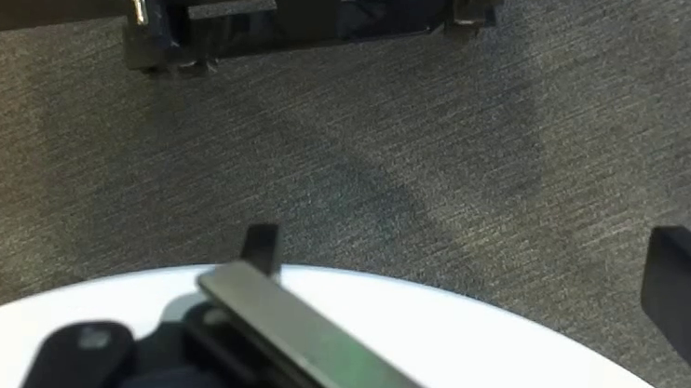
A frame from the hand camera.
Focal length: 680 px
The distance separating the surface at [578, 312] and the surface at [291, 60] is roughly 58.2 centimeters.
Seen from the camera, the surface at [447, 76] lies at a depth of 104.0 centimeters.
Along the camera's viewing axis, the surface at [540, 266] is 104.9 centimeters out.
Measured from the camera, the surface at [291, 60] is 104.1 centimeters away.
